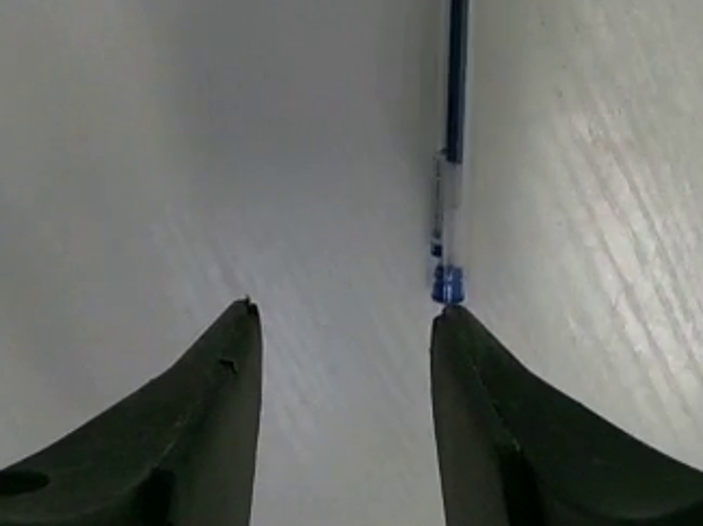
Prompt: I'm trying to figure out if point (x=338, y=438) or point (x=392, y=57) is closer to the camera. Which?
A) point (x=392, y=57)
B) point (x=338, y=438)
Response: A

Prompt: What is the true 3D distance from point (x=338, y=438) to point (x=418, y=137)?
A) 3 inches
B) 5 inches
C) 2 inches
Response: A

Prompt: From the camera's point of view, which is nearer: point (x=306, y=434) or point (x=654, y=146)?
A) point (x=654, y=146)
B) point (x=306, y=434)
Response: A

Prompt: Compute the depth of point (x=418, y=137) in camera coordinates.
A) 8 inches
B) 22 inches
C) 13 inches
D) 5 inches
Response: A

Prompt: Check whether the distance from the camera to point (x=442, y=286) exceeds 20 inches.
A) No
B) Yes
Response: A

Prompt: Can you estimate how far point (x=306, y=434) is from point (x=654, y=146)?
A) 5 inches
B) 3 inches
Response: A

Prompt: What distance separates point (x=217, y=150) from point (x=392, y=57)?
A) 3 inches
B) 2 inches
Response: B

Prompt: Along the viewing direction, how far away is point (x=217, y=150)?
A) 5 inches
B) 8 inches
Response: B

